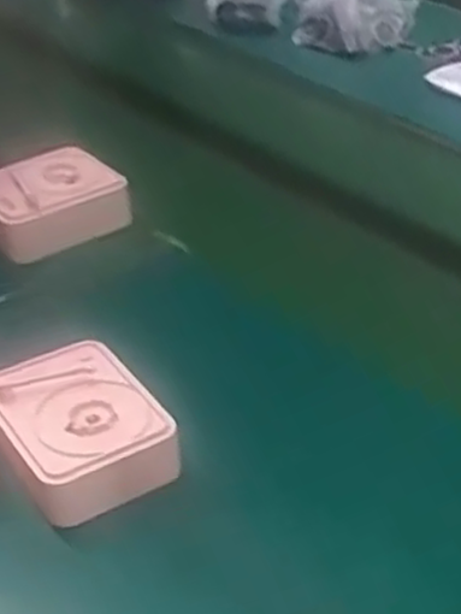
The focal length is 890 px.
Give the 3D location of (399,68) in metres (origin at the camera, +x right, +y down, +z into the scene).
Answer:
(0.226, -0.309, 1.231)

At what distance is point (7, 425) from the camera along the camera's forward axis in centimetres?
59.1

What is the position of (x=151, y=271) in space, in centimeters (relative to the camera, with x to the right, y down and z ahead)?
(-7.0, -2.9, 83.4)

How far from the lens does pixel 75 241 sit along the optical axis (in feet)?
2.758

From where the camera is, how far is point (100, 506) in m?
0.572

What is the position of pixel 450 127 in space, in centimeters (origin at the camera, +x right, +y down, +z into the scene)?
(26.4, -21.0, 109.1)

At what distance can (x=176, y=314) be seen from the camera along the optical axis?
2.682 ft

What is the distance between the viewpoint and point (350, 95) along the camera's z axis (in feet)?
4.127

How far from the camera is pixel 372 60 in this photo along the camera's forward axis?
123.4 cm

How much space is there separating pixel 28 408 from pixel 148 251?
0.270 meters

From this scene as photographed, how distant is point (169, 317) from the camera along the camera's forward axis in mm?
812

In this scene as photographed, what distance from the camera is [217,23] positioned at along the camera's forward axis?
4.294ft

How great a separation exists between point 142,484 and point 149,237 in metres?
0.336

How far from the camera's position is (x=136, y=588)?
61.4 centimetres
